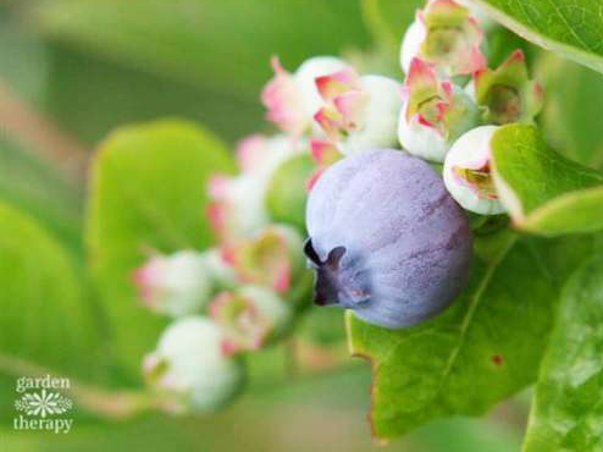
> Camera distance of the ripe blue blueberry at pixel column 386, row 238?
From the viewpoint of this photo, the ripe blue blueberry at pixel column 386, row 238 is 11.7 cm away.
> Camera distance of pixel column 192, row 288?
From the viewpoint of this photo, pixel column 192, row 288 is 15.5 cm away.
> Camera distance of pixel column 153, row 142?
From the viewpoint of this photo, pixel column 153, row 142 is 17.6 cm away.
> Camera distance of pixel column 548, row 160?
From the viewpoint of this photo, pixel column 548, row 160 is 11.9 cm away.
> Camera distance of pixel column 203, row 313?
From the viewpoint of this photo, pixel column 203, row 313 is 15.7 cm away.
